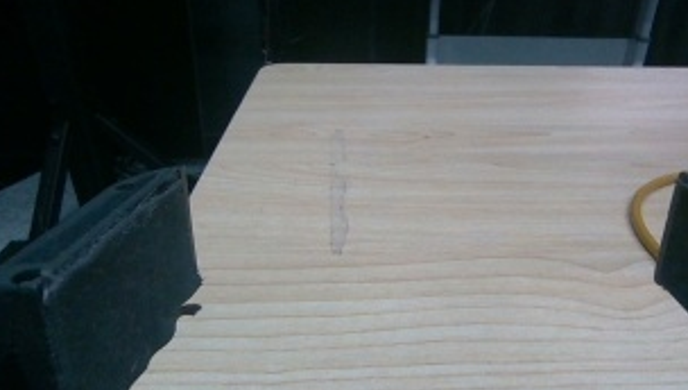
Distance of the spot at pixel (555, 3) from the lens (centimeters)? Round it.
175 centimeters
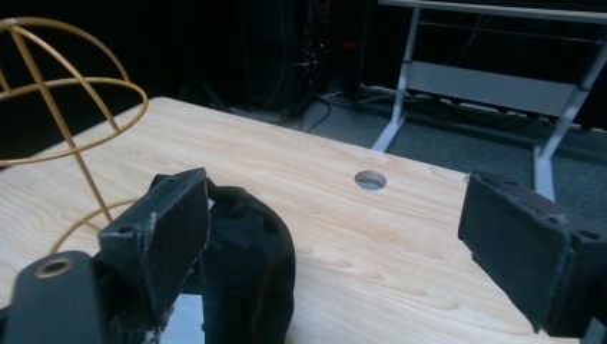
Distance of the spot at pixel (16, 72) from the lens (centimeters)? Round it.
97 centimeters
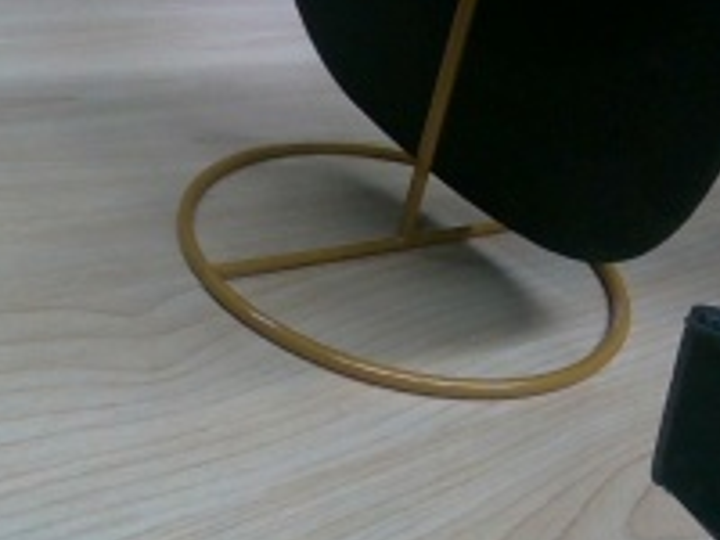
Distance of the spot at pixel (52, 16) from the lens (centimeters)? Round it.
43 centimeters
